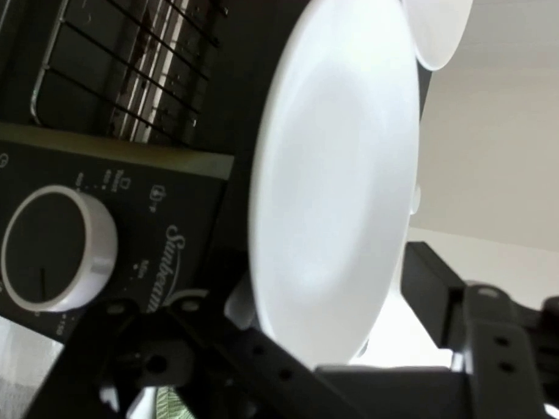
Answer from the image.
<question>The spot at (294, 57) from the spot at (200, 10), distance? Give it in centimeters.</question>
<answer>18.3 cm</answer>
<question>Is the spot at (294, 57) nearer the camera than the spot at (200, 10), or is it the reverse?</question>
<answer>the spot at (294, 57)</answer>
<question>The spot at (147, 134) is how far from the camera? Give it in centimeters.</question>
<answer>27.2 cm</answer>
<question>How far do you reckon the spot at (394, 167) is from the spot at (147, 134)? Give it in centimeters.</question>
<answer>14.7 cm</answer>
<question>What depth does the camera see the spot at (394, 167) at? Give it in centimeters.</question>
<answer>25.3 cm</answer>
